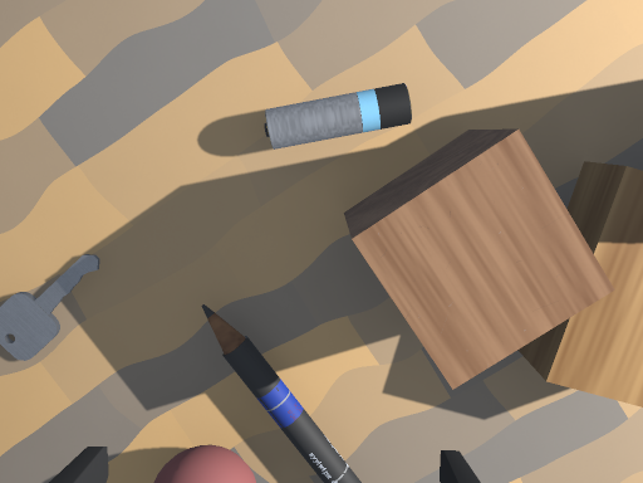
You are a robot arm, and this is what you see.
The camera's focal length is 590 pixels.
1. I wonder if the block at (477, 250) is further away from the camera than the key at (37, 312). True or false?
false
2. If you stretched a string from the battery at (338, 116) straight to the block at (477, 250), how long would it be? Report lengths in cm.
7 centimeters
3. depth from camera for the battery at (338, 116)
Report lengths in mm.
201 millimeters
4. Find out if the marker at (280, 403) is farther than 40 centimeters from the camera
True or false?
false
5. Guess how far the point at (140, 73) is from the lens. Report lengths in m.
0.21 meters
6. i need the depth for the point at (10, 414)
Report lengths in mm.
236 millimeters
